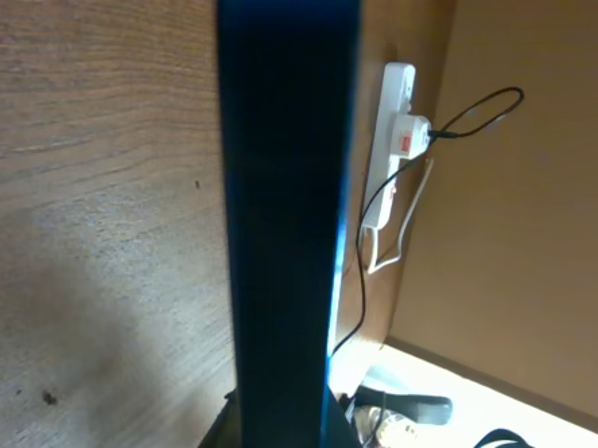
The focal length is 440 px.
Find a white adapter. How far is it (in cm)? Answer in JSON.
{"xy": [402, 135], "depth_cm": 51.5}
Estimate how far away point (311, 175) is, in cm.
4.3
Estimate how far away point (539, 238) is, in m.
0.85
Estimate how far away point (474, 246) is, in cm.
91.4
